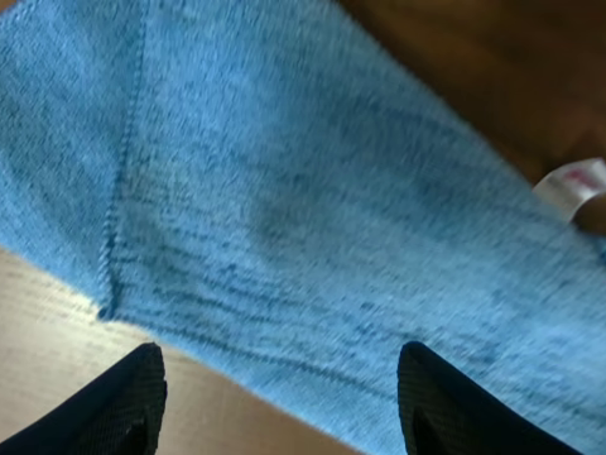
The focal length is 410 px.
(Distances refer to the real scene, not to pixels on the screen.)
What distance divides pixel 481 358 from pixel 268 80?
14.0 cm

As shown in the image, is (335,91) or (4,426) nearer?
(335,91)

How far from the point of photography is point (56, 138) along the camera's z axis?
13.3 centimetres

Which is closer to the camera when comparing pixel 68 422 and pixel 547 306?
pixel 68 422

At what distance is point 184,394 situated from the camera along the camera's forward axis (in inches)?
6.68

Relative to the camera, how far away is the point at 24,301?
15.2cm

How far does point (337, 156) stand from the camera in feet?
0.48

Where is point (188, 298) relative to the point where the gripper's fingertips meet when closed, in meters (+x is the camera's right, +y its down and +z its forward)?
(-0.037, -0.007, 0.060)

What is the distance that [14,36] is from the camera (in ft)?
0.41

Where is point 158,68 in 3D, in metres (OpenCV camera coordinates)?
(-0.048, -0.053, 0.133)

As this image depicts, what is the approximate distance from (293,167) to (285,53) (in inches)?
1.49

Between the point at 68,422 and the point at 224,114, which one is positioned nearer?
the point at 68,422

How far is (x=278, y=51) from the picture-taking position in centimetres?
13.5

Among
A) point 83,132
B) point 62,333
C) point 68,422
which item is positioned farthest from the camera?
point 62,333

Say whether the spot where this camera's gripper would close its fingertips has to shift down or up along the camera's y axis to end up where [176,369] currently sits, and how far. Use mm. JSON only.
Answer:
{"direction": "down", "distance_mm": 24}

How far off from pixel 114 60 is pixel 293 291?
0.338ft

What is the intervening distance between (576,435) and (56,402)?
0.746 feet

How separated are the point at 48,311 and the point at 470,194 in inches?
6.61

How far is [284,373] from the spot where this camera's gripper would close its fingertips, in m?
0.08

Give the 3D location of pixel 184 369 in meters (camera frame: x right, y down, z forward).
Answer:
(-0.049, 0.059, 0.167)

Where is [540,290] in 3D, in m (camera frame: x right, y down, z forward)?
(0.093, 0.025, 0.167)

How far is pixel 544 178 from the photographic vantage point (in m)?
0.16

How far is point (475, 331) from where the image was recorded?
17.1cm

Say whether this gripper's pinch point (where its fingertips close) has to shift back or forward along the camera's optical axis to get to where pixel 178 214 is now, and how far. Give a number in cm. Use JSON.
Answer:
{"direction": "forward", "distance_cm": 4.9}

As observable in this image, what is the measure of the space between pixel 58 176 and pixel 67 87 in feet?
0.10

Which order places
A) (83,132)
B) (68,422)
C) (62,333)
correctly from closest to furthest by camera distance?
1. (68,422)
2. (83,132)
3. (62,333)

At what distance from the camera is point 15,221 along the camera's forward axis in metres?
0.14
